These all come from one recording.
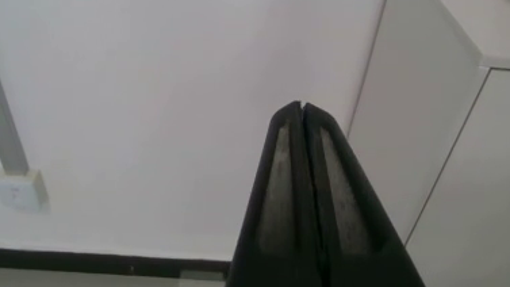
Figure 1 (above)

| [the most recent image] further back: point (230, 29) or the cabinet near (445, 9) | point (230, 29) |
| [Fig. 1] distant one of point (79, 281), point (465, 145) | point (79, 281) |
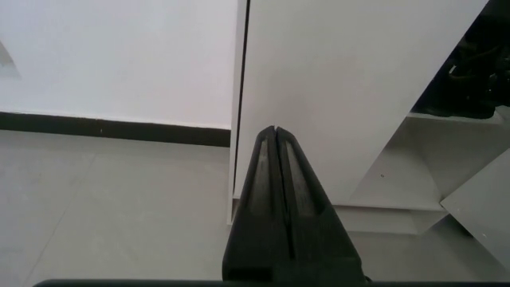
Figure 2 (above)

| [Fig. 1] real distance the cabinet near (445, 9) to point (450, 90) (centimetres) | 7 |
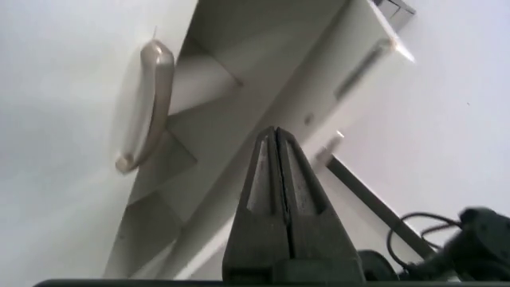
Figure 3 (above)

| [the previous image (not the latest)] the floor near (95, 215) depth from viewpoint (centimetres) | 52 |
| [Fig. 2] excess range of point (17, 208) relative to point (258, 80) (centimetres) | 23 |
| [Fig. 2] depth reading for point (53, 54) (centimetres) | 50 |
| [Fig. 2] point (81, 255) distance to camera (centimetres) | 47 |
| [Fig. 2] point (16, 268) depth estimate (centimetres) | 45 |
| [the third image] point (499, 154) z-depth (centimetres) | 84 |
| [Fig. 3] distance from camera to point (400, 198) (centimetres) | 104 |
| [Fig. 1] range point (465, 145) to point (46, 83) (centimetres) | 50 |
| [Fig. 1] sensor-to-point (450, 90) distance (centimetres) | 33 |
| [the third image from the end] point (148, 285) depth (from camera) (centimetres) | 81 |
